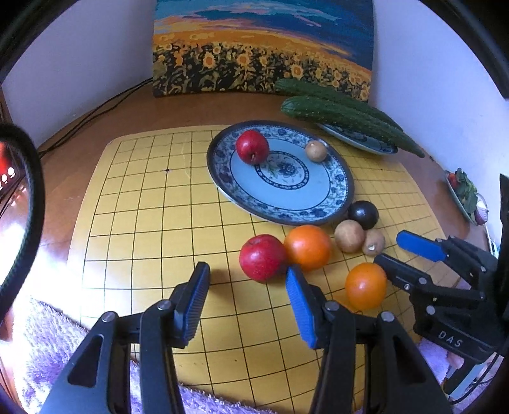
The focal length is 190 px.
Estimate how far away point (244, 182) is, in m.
0.171
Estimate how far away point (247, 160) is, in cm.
17.3
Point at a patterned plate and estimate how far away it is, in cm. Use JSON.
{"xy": [336, 132], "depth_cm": 21.4}
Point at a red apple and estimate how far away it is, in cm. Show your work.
Pixel: (262, 258)
Edges: (241, 267), (284, 247)
Size in the image = √((284 − 241)² + (267 − 247)²) = 47 px
Physical size ≈ 2.8 cm
Depth = focal length × physical size ÷ size in the image = 190 × 2.8 ÷ 47 = 11.3 cm
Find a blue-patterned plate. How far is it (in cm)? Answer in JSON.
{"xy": [292, 190], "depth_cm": 17.4}
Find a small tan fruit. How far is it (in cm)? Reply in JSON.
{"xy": [315, 150], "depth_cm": 18.8}
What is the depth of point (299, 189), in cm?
17.5
